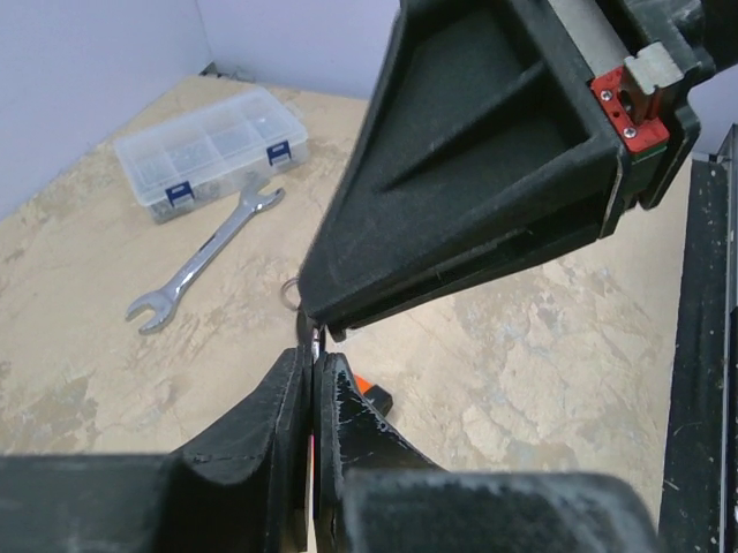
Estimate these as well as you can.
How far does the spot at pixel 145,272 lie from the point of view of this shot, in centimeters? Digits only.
48.9
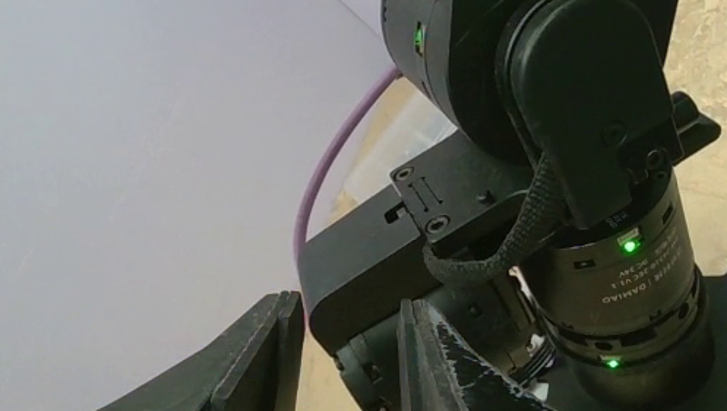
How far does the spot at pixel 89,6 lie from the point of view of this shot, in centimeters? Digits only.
70.4
